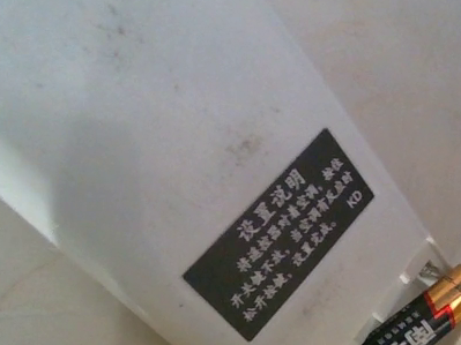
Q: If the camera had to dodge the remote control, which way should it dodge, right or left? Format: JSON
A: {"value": "right"}
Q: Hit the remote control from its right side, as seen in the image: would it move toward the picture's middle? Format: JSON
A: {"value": "no"}
